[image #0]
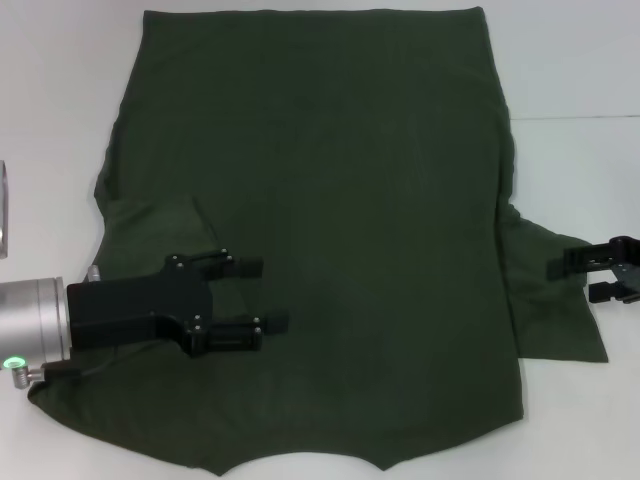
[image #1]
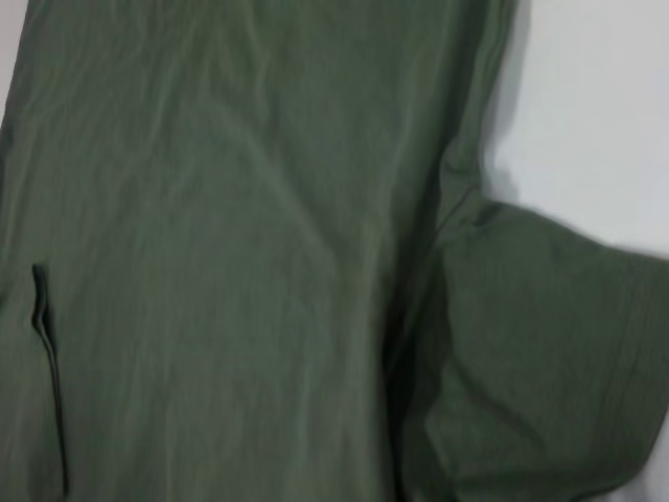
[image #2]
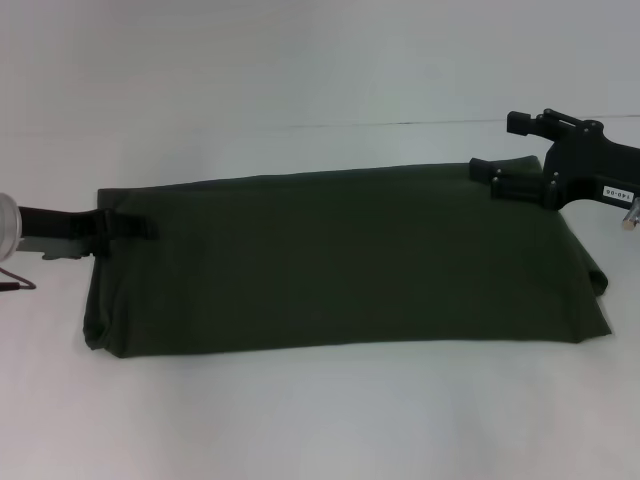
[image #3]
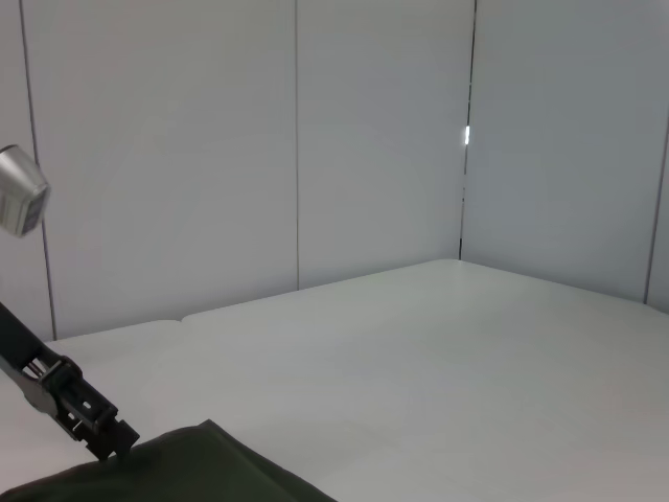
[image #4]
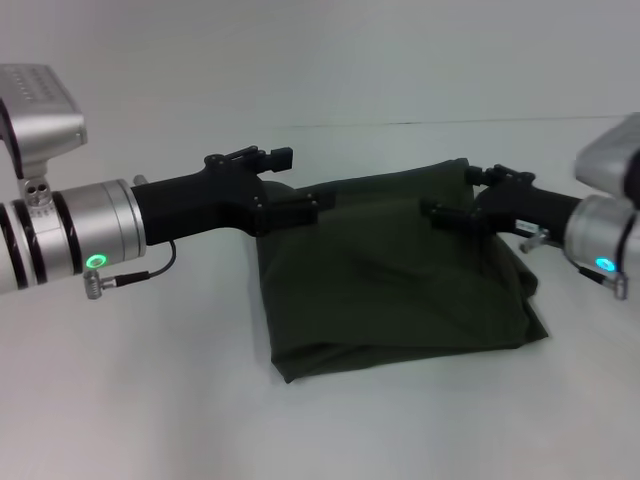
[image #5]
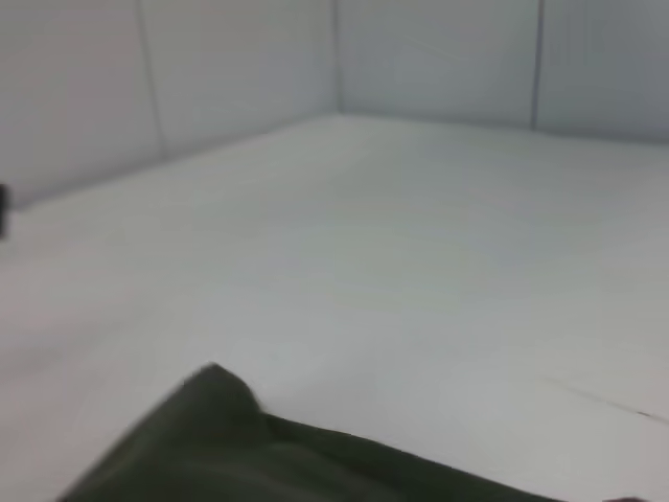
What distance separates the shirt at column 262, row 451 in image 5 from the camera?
~33.1cm
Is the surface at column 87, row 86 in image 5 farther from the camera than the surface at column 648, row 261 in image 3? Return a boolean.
False
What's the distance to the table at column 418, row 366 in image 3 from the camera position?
~73.0cm
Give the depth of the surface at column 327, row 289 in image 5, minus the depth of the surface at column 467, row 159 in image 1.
24.8cm
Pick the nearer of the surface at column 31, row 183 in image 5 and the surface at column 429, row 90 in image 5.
The surface at column 31, row 183 in image 5
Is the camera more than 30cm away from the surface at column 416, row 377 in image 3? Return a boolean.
True
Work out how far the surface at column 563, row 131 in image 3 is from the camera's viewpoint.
~102.9cm
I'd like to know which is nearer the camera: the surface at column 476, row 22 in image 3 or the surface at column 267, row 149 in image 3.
The surface at column 267, row 149 in image 3
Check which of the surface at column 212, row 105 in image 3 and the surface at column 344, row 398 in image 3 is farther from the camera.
The surface at column 212, row 105 in image 3
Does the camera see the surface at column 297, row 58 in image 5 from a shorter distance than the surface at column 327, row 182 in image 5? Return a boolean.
False
